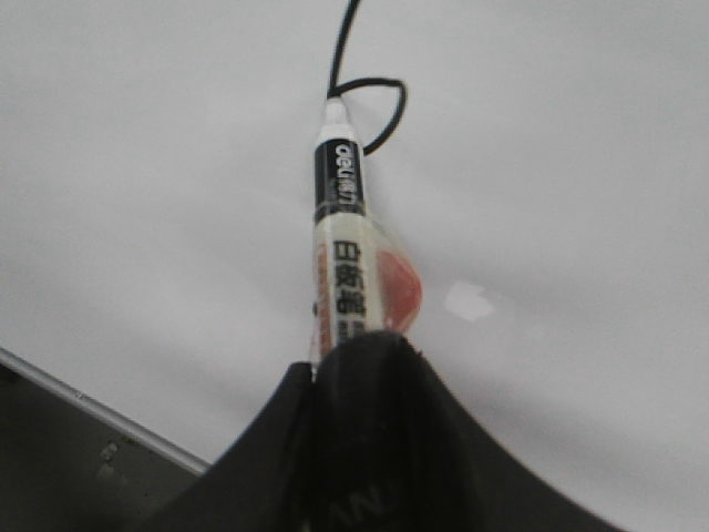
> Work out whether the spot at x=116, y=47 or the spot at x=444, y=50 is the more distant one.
the spot at x=116, y=47
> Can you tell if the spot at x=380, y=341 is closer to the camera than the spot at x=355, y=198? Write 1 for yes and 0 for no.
1
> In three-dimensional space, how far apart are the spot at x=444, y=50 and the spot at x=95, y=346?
about 27.7 cm
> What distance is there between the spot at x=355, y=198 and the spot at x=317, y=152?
about 2.2 cm
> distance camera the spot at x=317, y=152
about 15.9 cm
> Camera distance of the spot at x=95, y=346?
about 33.2 cm
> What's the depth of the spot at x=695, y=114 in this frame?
about 13.8 cm
